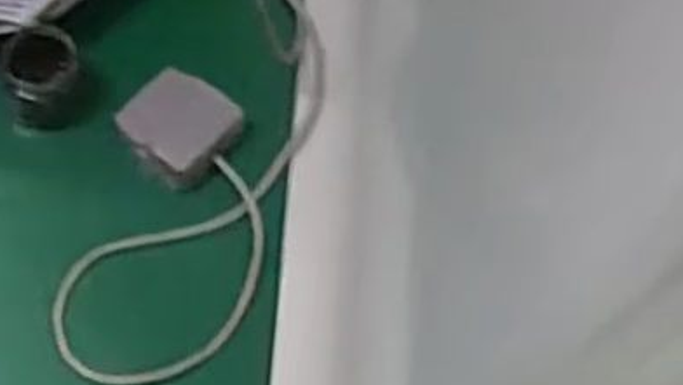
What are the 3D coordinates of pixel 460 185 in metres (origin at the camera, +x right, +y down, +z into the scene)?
(0.092, -0.006, 0.959)

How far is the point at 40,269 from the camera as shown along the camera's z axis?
0.922 m

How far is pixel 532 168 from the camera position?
95.4 centimetres

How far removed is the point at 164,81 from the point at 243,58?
0.069 m

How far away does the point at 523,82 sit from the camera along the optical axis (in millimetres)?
972

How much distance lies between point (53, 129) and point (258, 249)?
0.629 feet

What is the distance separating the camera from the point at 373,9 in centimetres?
100.1

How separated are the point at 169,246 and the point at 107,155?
3.54 inches

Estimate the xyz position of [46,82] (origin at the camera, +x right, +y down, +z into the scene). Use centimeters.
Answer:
(-23.5, -8.7, 94.0)

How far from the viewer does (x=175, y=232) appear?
3.085 ft

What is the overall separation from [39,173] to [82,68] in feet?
0.299

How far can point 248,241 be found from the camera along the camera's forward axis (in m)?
0.943

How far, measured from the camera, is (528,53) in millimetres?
971

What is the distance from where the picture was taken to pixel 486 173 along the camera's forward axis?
3.146ft

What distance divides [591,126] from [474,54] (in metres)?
0.106

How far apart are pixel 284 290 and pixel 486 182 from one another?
0.580 ft

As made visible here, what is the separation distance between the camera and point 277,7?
39.22 inches

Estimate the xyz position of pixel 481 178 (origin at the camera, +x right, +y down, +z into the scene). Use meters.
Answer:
(0.107, -0.011, 0.957)
